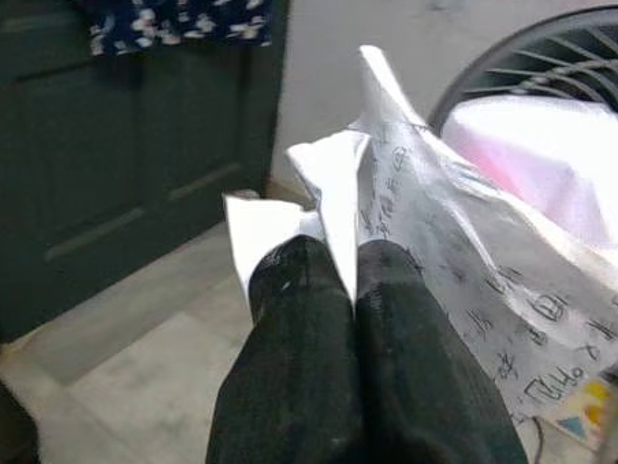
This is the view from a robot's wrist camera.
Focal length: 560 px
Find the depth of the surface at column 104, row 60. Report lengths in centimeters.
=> 94.7 centimeters, roughly.
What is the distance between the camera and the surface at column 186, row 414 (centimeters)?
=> I'd say 95.5 centimeters.
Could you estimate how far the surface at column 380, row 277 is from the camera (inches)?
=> I'd estimate 3.0 inches.
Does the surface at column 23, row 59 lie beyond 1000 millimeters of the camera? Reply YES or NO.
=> NO
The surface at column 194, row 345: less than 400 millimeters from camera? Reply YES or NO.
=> NO
